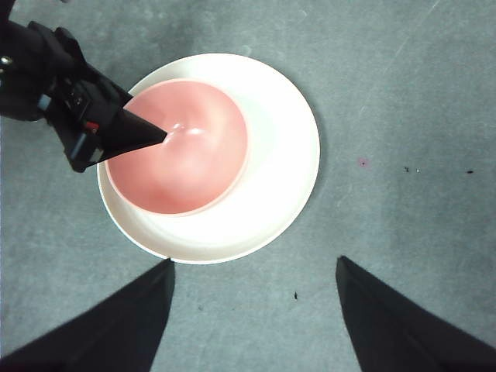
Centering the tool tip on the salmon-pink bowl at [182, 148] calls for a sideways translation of 0.07m to the left.
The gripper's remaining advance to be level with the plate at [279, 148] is 0.21m.
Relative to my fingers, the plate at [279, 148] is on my right.
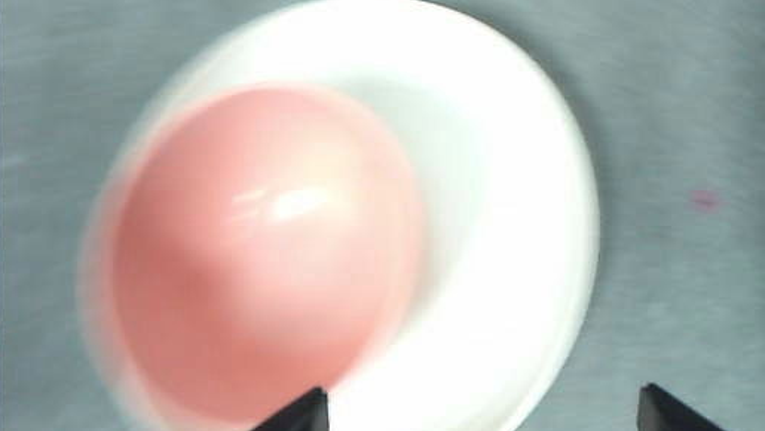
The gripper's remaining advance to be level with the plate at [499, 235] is 0.15m.
